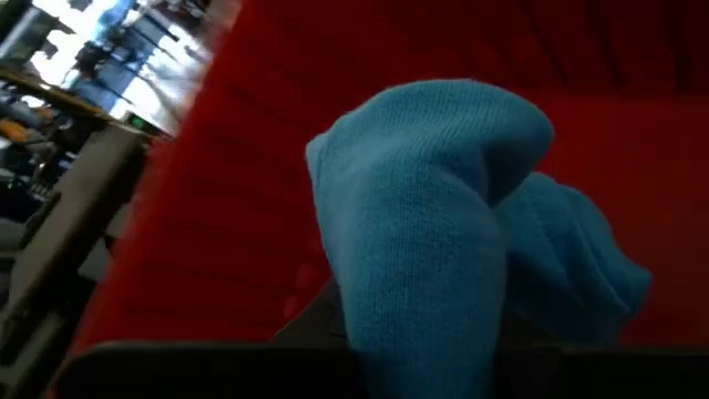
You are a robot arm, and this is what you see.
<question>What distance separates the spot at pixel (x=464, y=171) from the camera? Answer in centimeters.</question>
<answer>6.6cm</answer>
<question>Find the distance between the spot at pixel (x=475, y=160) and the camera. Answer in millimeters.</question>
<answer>67mm</answer>
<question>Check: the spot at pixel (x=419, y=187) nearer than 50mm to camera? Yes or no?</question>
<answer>no</answer>
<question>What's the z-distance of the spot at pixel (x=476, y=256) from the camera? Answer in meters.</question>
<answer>0.061m</answer>
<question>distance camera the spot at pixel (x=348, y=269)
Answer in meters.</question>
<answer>0.062m</answer>
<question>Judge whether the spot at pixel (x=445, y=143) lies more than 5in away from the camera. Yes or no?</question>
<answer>no</answer>
